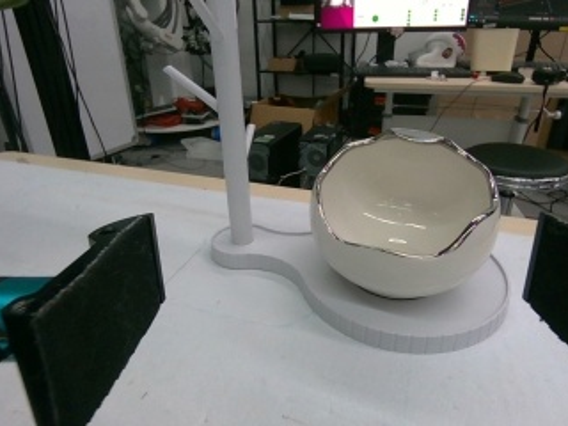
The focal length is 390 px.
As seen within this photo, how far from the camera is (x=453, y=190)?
29.6 cm

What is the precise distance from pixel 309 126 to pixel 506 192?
1.535 metres

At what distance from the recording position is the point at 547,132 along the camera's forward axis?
79.64 inches

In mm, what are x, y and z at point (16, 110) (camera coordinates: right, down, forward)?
(-857, -329, 1272)

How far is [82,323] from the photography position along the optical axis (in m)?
0.062

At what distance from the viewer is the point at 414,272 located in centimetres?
23.5

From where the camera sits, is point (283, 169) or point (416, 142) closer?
point (416, 142)

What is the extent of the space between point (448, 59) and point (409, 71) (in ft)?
0.985

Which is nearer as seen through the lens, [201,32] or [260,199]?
[260,199]

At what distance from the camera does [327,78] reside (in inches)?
123.03

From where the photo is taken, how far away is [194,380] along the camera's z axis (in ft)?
0.788

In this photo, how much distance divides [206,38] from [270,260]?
2.819 meters

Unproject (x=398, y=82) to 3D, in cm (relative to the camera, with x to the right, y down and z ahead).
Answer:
(39.5, -45.0, 130.9)

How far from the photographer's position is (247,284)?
32.4 centimetres

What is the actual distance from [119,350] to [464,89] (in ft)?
4.613

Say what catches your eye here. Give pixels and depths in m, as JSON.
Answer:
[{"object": "egg-shaped white bowl", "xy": [405, 220], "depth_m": 0.319}]

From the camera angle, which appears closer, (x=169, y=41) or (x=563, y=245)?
(x=563, y=245)

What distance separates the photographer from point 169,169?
2.461 m
